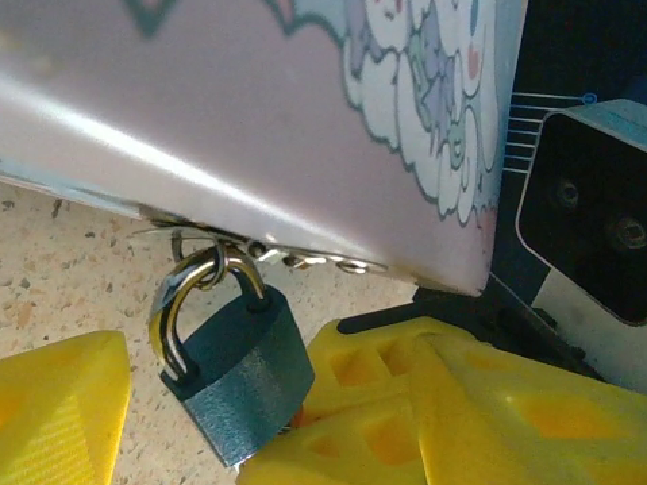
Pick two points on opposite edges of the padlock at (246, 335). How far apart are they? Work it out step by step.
Actual span ≈ 2.5 cm
Edge pixels: (170, 391), (288, 305)
Span in pixels = √((288 − 170)² + (391 − 305)²) = 146 px
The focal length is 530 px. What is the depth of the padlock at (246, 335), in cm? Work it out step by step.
Depth = focal length × actual span / span in pixels = 530 × 2.5 / 146 = 9.1 cm
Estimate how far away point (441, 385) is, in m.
0.079
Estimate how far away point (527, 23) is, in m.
0.775
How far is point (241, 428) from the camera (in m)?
0.091
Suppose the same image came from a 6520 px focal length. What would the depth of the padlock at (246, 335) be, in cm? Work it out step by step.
Depth = focal length × actual span / span in pixels = 6520 × 2.5 / 146 = 111.6 cm
